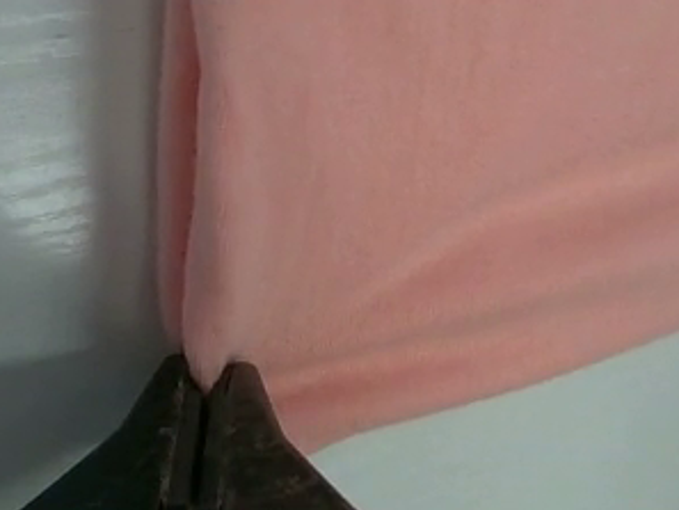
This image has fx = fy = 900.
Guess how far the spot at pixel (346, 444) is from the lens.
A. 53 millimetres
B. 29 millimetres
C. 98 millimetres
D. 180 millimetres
D
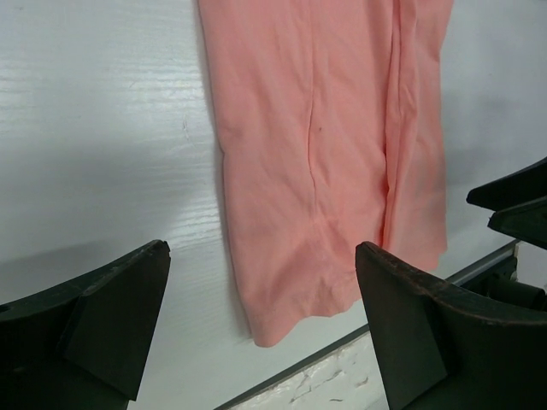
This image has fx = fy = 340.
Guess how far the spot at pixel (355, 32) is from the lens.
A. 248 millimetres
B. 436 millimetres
A
